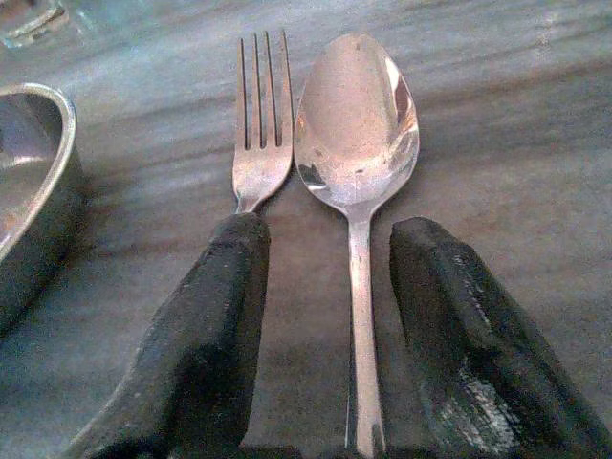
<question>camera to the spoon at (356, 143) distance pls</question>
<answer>5.2 inches.</answer>
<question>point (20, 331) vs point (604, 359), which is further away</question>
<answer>Point (20, 331).</answer>
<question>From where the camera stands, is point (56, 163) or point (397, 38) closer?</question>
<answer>Point (56, 163).</answer>
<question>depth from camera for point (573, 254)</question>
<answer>3.3 inches.</answer>
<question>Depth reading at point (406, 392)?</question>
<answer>3.4 inches.</answer>
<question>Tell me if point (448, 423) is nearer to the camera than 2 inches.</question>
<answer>No.</answer>
